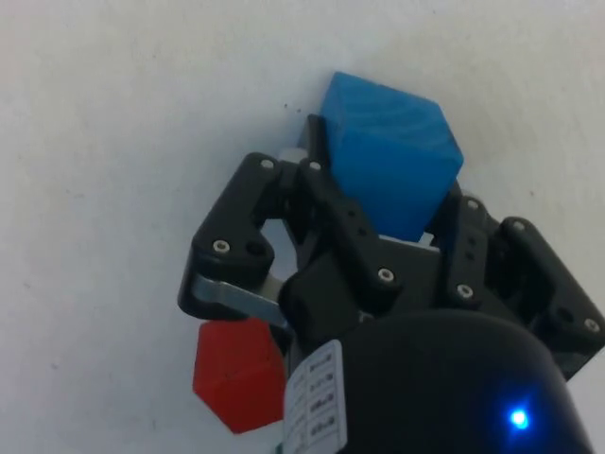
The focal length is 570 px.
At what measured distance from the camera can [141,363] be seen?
0.37m

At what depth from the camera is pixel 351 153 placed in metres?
0.20

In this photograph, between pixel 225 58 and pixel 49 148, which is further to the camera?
pixel 49 148

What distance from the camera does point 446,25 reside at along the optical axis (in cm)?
24.4

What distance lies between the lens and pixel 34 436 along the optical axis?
40.5 centimetres

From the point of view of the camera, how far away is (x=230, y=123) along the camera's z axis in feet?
0.87

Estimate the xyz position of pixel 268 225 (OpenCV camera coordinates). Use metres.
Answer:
(-0.019, -0.006, 0.305)

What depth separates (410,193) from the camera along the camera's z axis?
20.5 cm

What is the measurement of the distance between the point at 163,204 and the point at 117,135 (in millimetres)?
42

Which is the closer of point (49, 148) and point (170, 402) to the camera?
point (49, 148)

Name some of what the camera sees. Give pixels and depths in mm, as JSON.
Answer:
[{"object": "red cube", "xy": [238, 372], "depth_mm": 305}]

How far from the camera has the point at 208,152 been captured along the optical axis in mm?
275

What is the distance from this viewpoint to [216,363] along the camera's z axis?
317 mm

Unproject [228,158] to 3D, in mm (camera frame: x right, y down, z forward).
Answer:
(-37, -38, 278)

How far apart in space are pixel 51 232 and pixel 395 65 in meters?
0.19

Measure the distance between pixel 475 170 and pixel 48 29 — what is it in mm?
205

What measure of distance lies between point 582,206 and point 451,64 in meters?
0.12

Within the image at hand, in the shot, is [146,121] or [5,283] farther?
[5,283]
